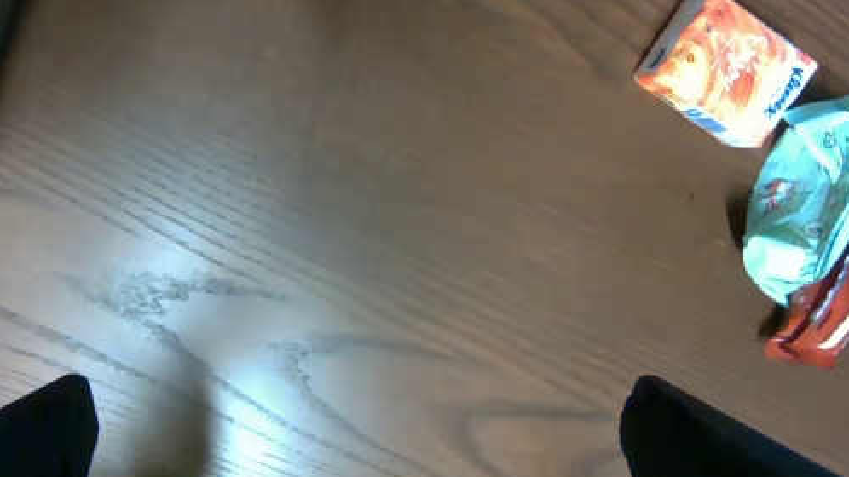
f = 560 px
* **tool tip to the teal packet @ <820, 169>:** 34cm
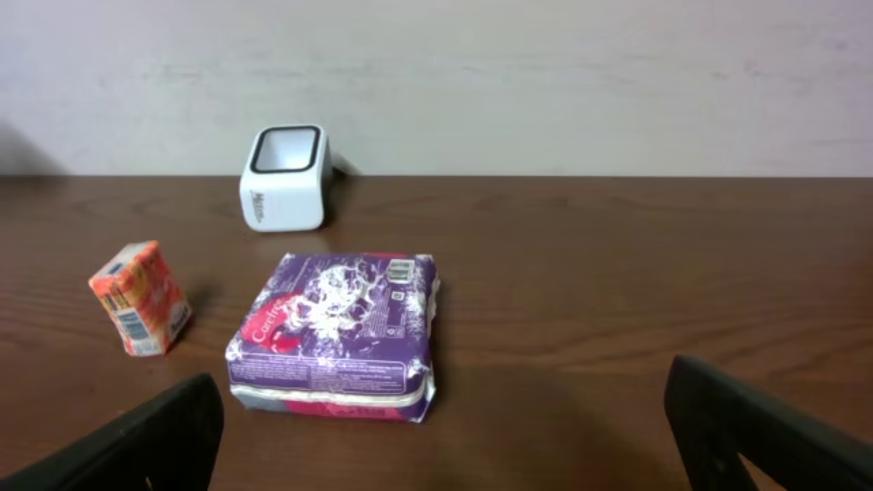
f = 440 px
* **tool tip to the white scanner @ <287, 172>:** 41cm
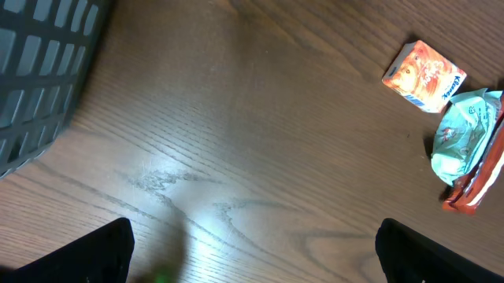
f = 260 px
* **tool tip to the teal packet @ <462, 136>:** 33cm
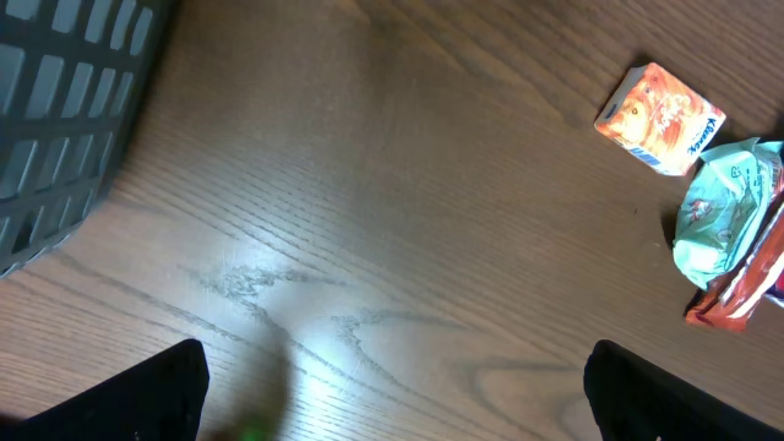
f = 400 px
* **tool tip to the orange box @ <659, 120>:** 29cm
